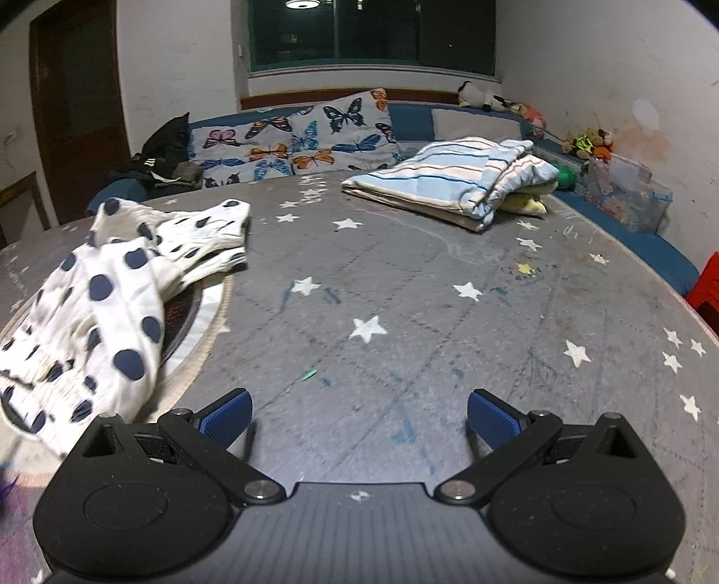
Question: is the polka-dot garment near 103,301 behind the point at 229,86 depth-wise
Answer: No.

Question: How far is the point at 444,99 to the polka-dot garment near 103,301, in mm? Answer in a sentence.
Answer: In the real scene, the point at 444,99 and the polka-dot garment near 103,301 are separated by 2590 millimetres, point to point.

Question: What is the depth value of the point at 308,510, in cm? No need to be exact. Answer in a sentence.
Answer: Along the camera's viewing axis, the point at 308,510 is 5 centimetres out.

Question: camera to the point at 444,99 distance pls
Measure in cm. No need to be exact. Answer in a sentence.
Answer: Seen from the camera, the point at 444,99 lies at a depth of 208 centimetres.

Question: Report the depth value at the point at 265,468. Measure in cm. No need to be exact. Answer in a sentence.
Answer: From where the picture was taken, the point at 265,468 is about 15 centimetres away.

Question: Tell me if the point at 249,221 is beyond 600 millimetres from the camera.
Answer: No.

